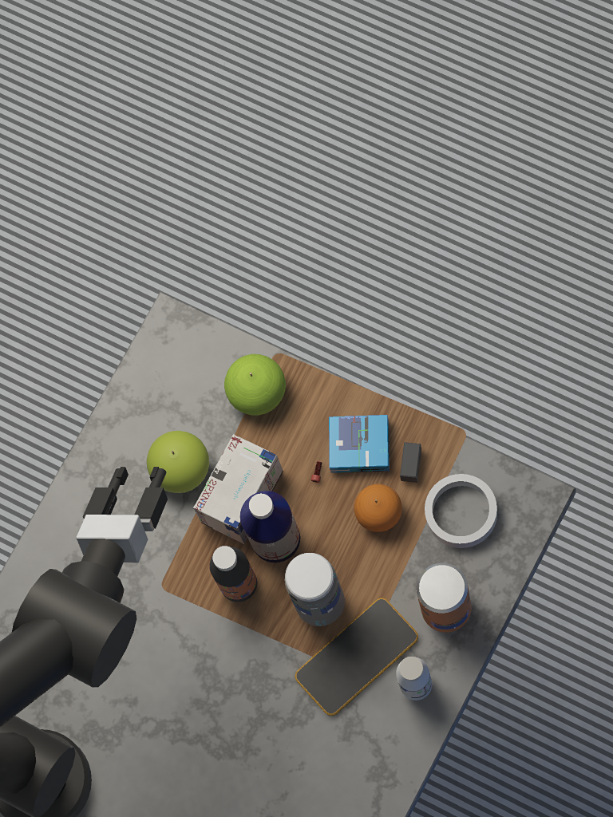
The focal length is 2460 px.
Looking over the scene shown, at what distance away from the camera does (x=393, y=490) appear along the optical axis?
10.715 feet

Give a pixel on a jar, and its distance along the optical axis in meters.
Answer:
(314, 589), 3.123 meters

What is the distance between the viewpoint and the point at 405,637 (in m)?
3.239

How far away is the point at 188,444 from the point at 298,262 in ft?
3.702

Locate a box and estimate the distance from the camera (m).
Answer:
[236,486], 3.249 m

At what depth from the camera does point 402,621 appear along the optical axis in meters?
3.245

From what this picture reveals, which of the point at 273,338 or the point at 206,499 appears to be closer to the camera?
the point at 206,499

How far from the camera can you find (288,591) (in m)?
3.145

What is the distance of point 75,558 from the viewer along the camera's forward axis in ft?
10.913

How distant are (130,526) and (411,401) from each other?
55.95 inches

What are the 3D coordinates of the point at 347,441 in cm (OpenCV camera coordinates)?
(5.5, 4.5, 331.0)

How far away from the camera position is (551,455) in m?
4.206

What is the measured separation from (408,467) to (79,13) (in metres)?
1.599

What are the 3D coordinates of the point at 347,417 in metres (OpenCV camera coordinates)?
(0.055, 0.012, 3.320)

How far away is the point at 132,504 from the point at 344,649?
1.164 ft

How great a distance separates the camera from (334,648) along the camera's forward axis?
3.244m

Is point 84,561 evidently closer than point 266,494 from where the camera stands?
Yes

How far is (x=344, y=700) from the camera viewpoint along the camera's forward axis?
3221mm
